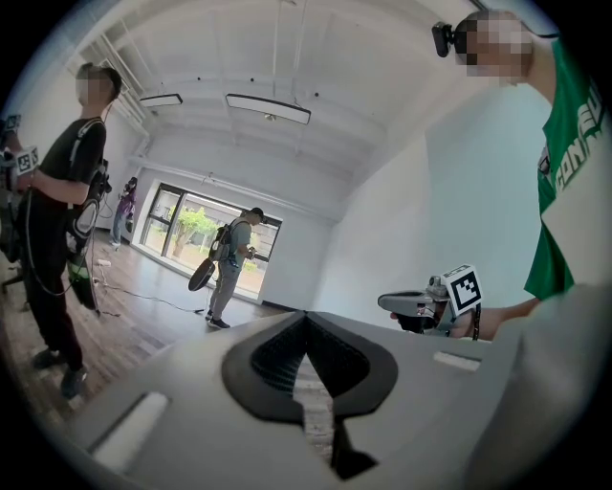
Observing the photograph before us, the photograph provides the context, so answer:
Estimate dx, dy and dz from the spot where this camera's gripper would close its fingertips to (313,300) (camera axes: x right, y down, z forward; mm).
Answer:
(133, 1178, 2771)

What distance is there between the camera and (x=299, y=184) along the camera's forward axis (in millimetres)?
3089

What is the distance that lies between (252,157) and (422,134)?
3251 mm

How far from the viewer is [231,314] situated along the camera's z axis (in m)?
2.04

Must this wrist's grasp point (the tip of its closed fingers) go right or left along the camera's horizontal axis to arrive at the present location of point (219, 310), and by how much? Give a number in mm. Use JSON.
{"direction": "left", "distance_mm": 1091}

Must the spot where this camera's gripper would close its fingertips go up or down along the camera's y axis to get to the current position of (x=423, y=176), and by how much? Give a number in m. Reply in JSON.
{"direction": "up", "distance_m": 0.619}

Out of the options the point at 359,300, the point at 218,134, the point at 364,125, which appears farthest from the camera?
the point at 218,134

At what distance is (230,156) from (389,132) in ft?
10.96

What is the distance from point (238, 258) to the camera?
162.6cm

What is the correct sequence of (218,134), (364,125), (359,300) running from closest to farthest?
(359,300)
(364,125)
(218,134)

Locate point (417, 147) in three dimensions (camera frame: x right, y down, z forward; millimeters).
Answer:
(1130, -963, 1093)

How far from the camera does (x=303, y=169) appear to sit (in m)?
3.13

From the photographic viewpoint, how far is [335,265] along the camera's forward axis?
7.958ft

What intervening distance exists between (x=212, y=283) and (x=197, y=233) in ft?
4.32

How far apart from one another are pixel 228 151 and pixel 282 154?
135.2cm

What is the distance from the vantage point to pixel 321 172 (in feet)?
10.43

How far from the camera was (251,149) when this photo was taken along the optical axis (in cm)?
298.9

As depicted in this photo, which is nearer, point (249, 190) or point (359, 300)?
point (359, 300)

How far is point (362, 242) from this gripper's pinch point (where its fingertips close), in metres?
1.80

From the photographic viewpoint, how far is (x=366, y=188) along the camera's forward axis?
2.17 meters

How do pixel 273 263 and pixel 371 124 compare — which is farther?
pixel 273 263

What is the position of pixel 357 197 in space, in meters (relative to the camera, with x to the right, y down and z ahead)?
(0.918, -0.808, 2.466)

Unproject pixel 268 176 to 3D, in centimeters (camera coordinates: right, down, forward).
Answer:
(-85.5, -147.2, 300.7)

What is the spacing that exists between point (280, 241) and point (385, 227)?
86.77 inches

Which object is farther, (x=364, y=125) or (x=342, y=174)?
(x=342, y=174)

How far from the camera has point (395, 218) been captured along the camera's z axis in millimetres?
1259

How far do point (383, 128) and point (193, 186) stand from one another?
14.133 feet
